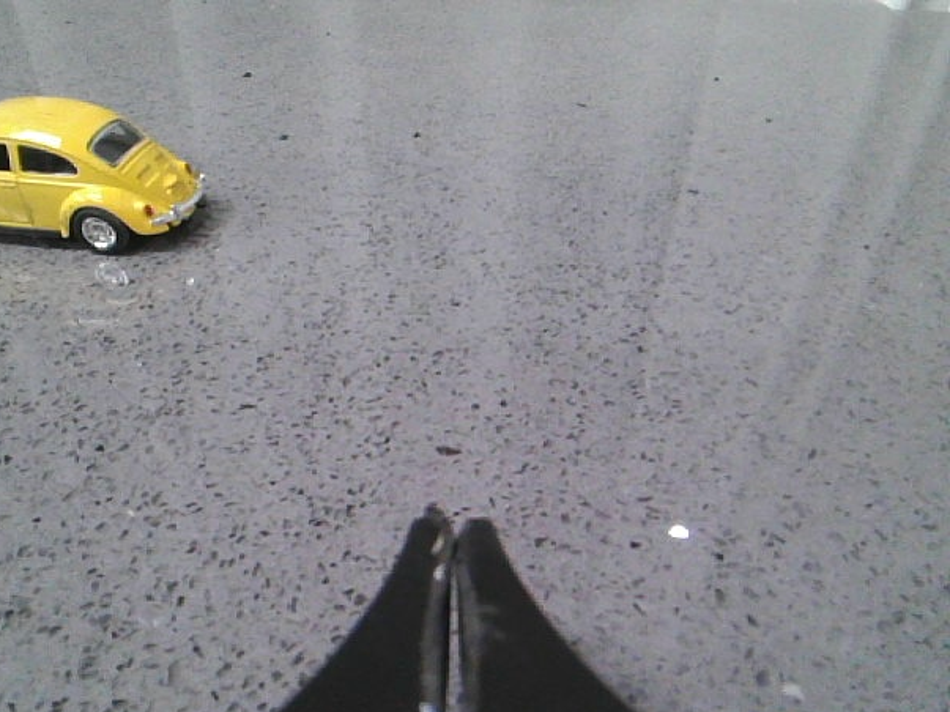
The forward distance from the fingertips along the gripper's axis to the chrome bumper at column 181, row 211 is 17 cm.
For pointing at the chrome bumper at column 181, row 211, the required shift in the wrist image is up.
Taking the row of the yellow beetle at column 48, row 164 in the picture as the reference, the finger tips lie below it.
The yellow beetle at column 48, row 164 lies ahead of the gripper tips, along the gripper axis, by 16 cm.
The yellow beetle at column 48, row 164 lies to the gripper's left.
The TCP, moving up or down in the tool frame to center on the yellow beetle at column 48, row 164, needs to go 4 cm up.
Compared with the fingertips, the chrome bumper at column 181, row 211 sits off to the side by 9 cm left.
